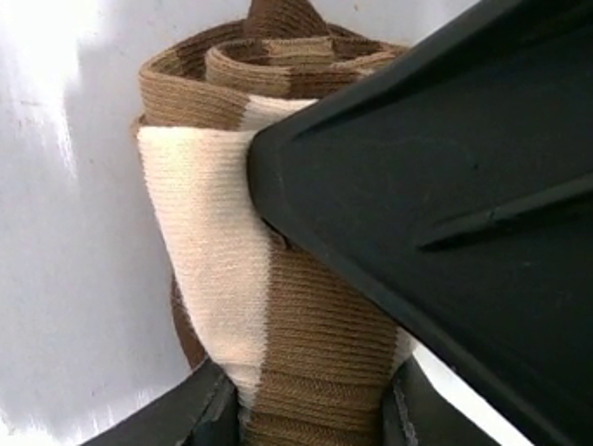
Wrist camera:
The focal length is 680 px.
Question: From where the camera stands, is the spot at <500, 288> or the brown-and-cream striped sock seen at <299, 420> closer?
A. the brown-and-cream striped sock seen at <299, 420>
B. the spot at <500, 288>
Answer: B

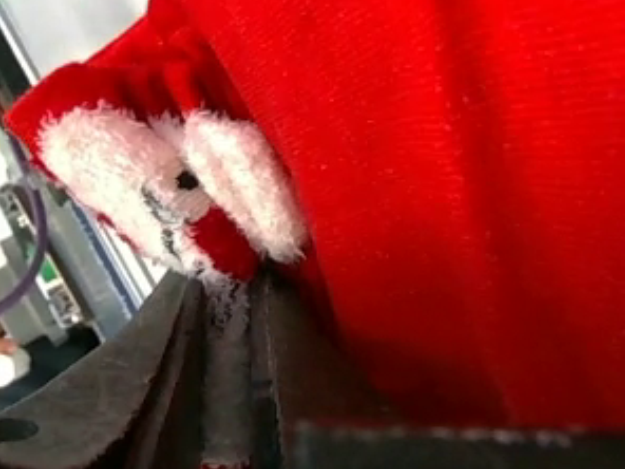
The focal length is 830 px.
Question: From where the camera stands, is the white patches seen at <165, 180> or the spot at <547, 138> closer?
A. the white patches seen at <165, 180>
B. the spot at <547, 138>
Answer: B

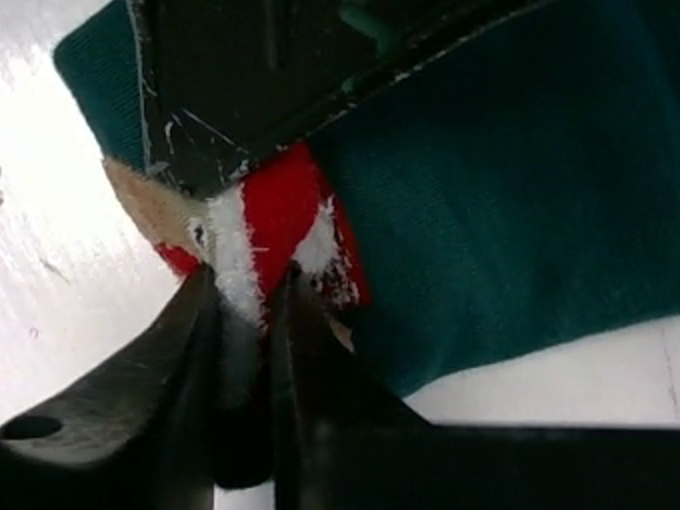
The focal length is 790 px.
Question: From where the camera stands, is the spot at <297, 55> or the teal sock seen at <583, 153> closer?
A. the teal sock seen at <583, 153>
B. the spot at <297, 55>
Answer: B

